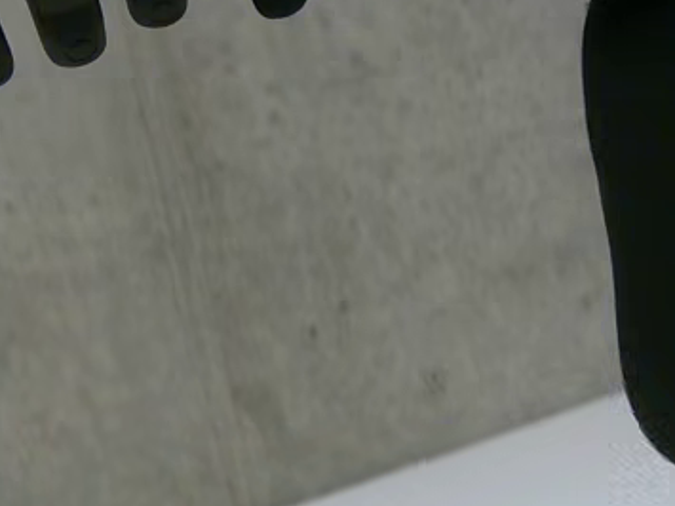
i need the depth for the spot at pixel [67, 170]
Answer: Judging by eye, the spot at pixel [67, 170] is 63.0cm from the camera.
Is it the spot at pixel [339, 217] or the spot at pixel [65, 364] that's farther from the camera?
Answer: As for the spot at pixel [339, 217] and the spot at pixel [65, 364], the farther away is the spot at pixel [339, 217].
How far away from the viewer does the spot at pixel [381, 246] sit?
Answer: The spot at pixel [381, 246] lies at roughly 73.4cm from the camera.
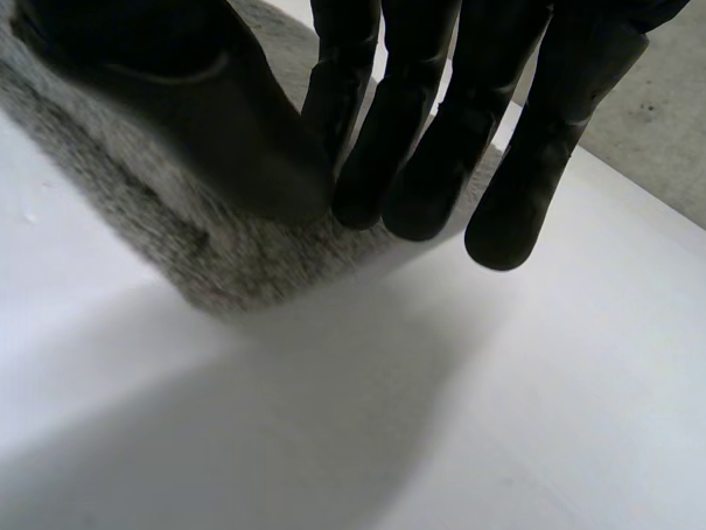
i need the depth for the spot at pixel [642, 207]
Answer: Judging by eye, the spot at pixel [642, 207] is 48.3cm from the camera.
Is it the spot at pixel [186, 459] or the spot at pixel [403, 419] that's farther from the camera?
Answer: As for the spot at pixel [186, 459] and the spot at pixel [403, 419], the farther away is the spot at pixel [403, 419].
How far away from the viewer does the spot at pixel [221, 424] sit?
Answer: The spot at pixel [221, 424] lies at roughly 11.1cm from the camera.
